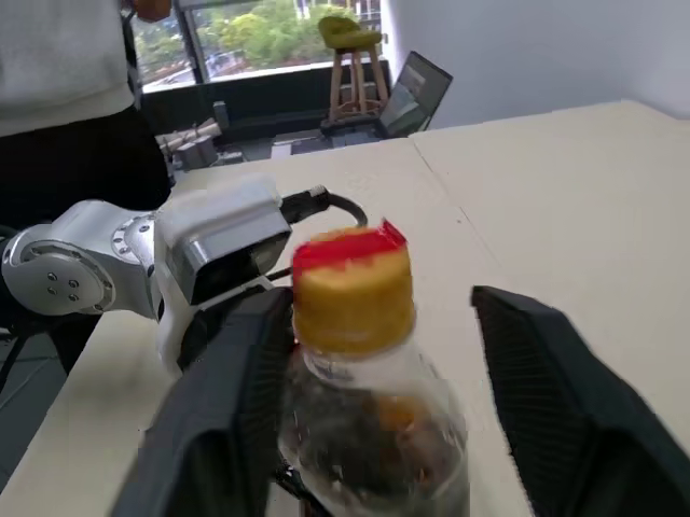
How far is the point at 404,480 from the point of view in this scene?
0.109 metres

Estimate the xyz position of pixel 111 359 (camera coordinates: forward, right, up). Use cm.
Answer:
(37.3, -20.2, -8.9)

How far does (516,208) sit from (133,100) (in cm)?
61.8

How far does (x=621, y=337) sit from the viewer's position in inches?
12.32

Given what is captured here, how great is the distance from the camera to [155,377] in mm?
348

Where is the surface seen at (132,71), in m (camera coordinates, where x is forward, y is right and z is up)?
(0.693, -0.342, 0.310)

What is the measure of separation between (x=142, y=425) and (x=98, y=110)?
0.525 metres

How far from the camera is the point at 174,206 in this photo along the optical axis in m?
0.153

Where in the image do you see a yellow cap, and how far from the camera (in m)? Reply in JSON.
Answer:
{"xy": [354, 303], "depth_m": 0.092}

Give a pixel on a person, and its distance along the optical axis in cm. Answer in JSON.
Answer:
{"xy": [64, 74], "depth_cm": 57.4}

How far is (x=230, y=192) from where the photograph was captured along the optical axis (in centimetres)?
15.9

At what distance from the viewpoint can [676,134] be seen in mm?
586

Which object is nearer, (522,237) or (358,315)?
(358,315)

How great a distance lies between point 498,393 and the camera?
0.289 feet

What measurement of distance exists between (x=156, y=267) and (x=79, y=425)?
0.740 ft

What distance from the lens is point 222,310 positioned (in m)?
0.188

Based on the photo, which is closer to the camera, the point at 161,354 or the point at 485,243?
the point at 161,354

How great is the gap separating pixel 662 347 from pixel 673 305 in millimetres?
52

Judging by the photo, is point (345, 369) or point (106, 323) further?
point (106, 323)
